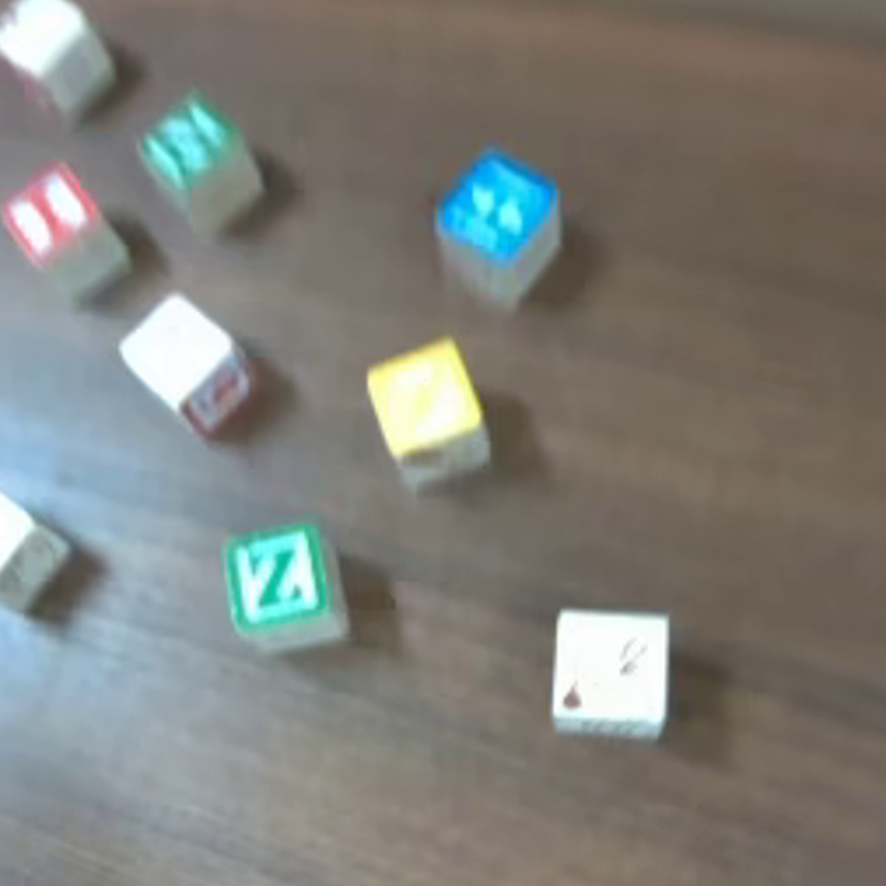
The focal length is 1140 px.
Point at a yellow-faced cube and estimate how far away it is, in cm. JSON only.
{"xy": [418, 383], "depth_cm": 35.6}
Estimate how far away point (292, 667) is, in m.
0.368
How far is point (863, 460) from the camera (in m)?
0.350
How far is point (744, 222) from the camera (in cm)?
38.3
